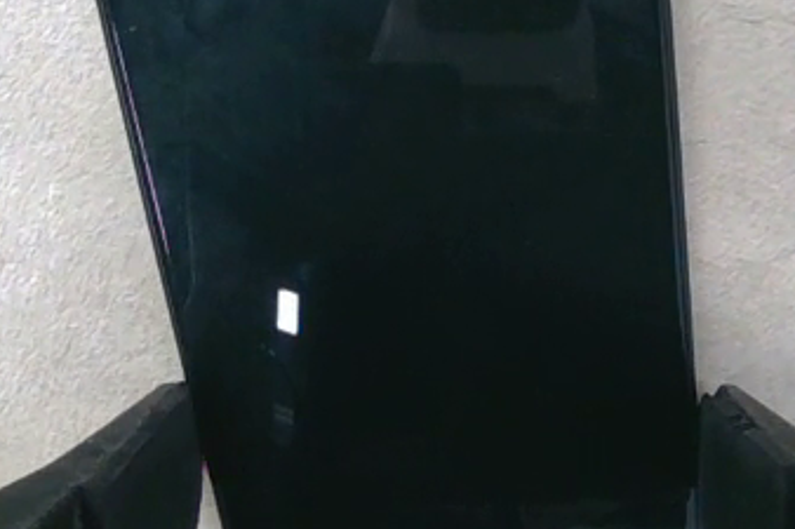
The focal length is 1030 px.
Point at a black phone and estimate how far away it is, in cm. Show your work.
Position in the image: (412, 264)
Edge pixels: (176, 337), (686, 263)
Span in the image = sqrt((686 - 176)**2 + (337 - 263)**2) = 515 px
Actual span ~ 7.1 cm
Depth = focal length * actual span / span in the image = 1030 * 7.1 / 515 = 14.2 cm
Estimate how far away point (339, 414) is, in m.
0.146
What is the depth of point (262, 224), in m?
0.137
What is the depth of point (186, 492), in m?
0.135
